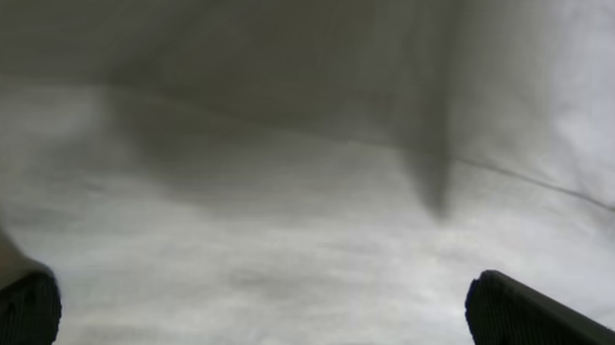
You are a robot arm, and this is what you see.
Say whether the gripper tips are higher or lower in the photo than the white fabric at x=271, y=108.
lower
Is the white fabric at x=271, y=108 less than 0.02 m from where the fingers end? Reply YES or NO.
NO
